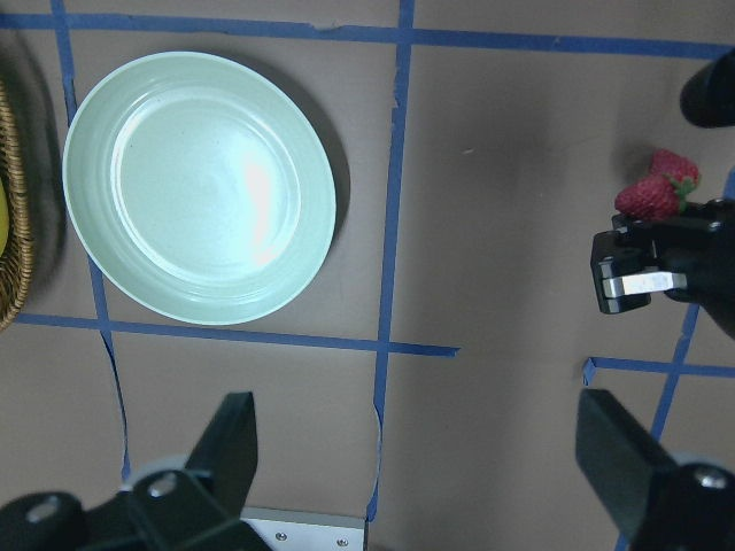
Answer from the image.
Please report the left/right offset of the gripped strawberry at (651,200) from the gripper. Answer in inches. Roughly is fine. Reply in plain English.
The TCP must translate sideways to align with the gripped strawberry at (651,200), by 6 inches to the right.
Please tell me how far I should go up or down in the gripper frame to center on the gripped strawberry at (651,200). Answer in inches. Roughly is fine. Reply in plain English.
The up/down offset of the gripped strawberry at (651,200) from the tool axis, in the gripper's own frame, is 2 inches up.
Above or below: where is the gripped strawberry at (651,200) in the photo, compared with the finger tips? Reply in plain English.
In the photo, the gripped strawberry at (651,200) is above the finger tips.
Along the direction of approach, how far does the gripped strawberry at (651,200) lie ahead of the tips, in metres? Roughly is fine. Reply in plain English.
The forward distance from the fingertips along the tool axis to the gripped strawberry at (651,200) is 0.16 metres.
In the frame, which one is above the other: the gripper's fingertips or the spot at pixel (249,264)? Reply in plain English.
The spot at pixel (249,264) appears above the gripper's fingertips in the frame.
